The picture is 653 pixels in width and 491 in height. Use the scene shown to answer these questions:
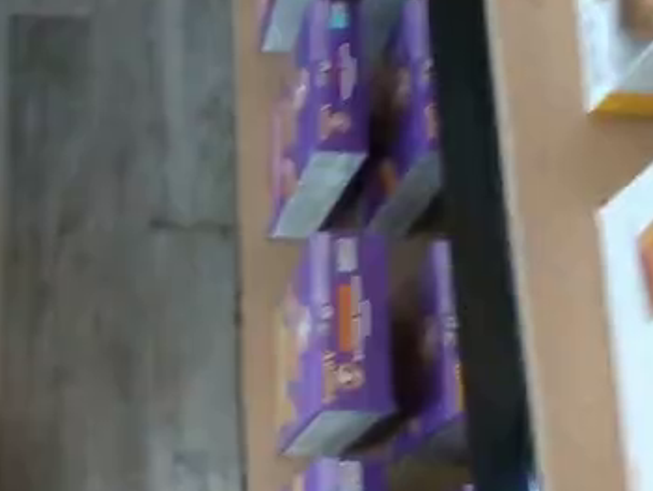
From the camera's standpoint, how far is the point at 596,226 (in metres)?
0.383

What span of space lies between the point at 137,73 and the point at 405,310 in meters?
0.424

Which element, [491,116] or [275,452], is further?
[275,452]

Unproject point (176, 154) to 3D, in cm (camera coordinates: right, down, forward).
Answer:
(-15.4, -9.4, 114.0)

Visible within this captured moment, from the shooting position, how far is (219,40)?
3.919 ft

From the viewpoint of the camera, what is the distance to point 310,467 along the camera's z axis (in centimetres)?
82.5

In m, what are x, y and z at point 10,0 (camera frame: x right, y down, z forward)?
(-0.333, -0.257, 1.161)

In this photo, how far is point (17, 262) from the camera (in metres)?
1.067

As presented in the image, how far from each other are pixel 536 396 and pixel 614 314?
0.037 metres

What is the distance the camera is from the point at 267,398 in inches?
39.38

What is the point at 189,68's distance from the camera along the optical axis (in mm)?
1176

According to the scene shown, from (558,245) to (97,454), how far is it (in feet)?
2.398

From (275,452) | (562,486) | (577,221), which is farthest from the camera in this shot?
(275,452)

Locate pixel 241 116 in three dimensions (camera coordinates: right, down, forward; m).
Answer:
(-0.084, -0.127, 1.105)

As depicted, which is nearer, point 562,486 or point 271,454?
point 562,486

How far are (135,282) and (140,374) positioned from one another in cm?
9.1

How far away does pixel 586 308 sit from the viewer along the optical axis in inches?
14.63

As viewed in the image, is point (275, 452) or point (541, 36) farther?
point (275, 452)

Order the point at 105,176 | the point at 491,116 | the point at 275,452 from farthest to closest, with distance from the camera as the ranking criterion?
the point at 105,176 > the point at 275,452 > the point at 491,116

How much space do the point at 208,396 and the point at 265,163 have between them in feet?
0.754

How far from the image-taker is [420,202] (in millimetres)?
991

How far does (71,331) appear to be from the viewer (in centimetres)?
105.6

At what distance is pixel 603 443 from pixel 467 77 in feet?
0.489
